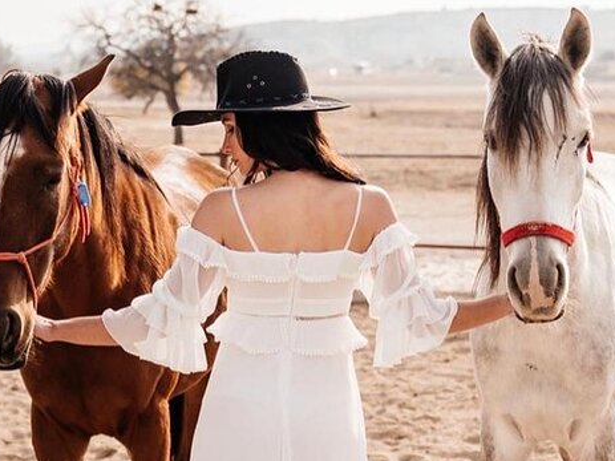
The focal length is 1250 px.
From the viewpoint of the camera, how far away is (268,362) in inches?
107

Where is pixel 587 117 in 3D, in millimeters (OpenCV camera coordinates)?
(718, -290, 3219)

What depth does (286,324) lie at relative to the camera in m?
2.72

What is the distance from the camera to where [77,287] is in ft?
12.8

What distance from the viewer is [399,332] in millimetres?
2737

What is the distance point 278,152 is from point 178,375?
1680 millimetres

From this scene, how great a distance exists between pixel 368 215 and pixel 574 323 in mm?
1114

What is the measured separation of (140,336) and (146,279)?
4.39 feet

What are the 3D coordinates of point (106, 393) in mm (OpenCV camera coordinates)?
(-625, 509, 3895)

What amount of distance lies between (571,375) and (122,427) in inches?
56.2

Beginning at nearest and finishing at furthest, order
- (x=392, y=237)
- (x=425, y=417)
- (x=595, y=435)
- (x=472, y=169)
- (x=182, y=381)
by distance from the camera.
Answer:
(x=392, y=237)
(x=595, y=435)
(x=182, y=381)
(x=425, y=417)
(x=472, y=169)

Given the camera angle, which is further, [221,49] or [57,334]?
[221,49]

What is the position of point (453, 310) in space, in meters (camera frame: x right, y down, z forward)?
(0.32, 0.18, 2.79)

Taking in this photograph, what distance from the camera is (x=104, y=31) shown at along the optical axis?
68.5ft

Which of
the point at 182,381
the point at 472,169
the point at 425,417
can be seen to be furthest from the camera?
the point at 472,169

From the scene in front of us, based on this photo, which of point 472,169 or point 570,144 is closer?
point 570,144

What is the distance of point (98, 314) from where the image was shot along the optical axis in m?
3.96

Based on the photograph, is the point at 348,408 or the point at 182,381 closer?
the point at 348,408

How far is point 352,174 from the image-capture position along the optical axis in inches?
108

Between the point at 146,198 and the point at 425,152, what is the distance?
20587 millimetres

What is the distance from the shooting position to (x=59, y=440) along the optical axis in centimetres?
399

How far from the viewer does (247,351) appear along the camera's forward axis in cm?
272

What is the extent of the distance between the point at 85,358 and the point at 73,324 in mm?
991
